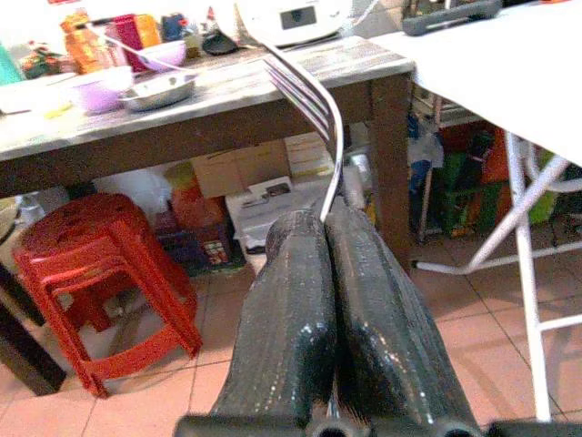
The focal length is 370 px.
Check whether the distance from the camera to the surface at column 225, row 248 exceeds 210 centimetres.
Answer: no
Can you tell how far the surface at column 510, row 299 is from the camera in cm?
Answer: about 101.1 centimetres
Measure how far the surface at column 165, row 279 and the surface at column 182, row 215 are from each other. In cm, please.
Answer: about 35.1 centimetres
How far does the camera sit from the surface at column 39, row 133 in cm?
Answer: about 67.6 centimetres
